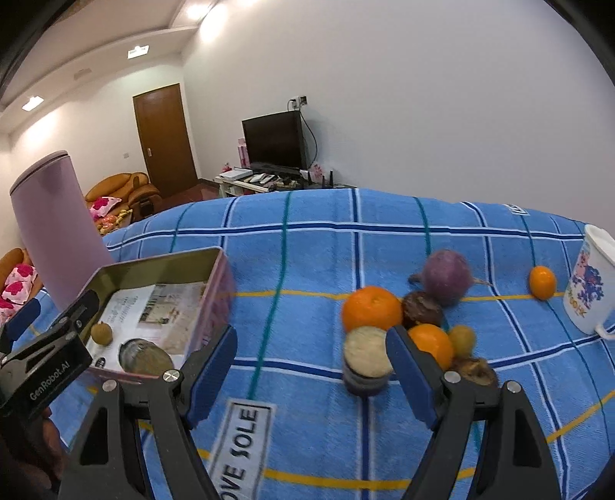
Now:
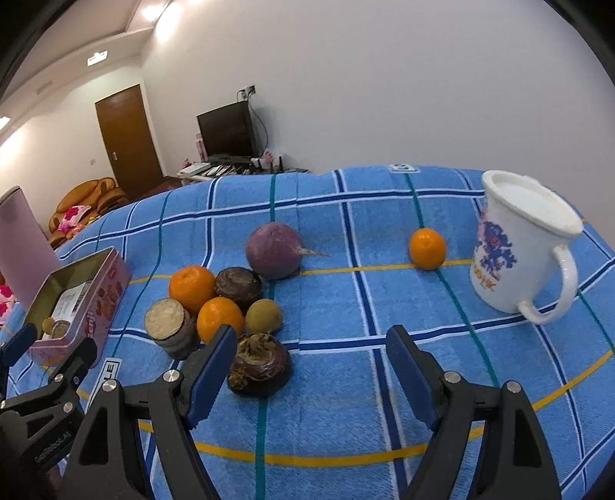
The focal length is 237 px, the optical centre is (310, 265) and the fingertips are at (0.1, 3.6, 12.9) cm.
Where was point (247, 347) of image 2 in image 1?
[478, 371]
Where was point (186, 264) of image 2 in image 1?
[329, 281]
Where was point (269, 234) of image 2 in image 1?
[455, 261]
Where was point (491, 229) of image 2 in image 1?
[590, 272]
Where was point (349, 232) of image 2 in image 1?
[490, 264]
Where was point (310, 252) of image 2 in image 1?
[477, 281]
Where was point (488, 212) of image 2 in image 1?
[589, 258]
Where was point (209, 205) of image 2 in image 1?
[354, 218]
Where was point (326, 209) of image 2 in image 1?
[473, 241]
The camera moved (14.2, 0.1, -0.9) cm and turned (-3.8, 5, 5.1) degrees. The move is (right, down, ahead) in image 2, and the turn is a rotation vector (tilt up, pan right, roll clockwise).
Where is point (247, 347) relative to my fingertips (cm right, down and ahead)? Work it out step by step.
In image 1: (478, 371)
Lens distortion: too large to triangulate
Depth ~ 13.6 cm
Right of the camera ~ -3.9 cm
Down from the camera ~ 5.1 cm
From the fingertips = (right, down, depth) - fingertips = (-3.9, 5.1, 13.6) - (0.1, 3.6, 12.9) = (-4.0, 1.5, 0.7) cm
Between the fingers? maybe
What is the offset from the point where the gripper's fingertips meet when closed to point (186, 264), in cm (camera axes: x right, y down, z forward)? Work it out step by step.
In image 1: (329, 281)
Lens distortion: too large to triangulate
Depth ~ 24.8 cm
Right of the camera ~ -14.4 cm
Down from the camera ~ -0.1 cm
From the fingertips = (right, down, depth) - fingertips = (-14.4, -0.1, 24.8) - (0.1, 3.6, 12.9) = (-14.5, -3.7, 11.9) cm
Between the fingers? no
